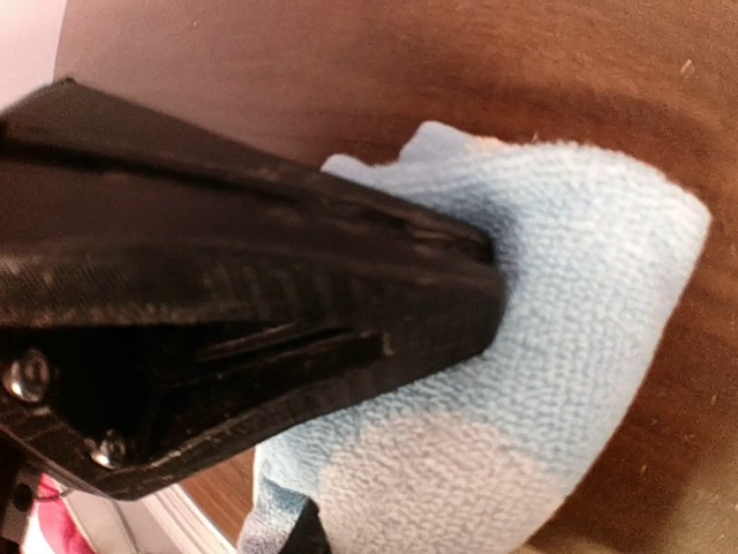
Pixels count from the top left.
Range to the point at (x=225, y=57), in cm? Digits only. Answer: 11.2
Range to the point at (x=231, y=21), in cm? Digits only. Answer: 10.8
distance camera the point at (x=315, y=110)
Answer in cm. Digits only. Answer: 9.5
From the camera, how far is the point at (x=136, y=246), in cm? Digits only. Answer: 3.1
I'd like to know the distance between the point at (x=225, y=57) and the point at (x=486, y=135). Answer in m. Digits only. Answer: 0.095
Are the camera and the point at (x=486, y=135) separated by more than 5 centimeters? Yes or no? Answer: yes
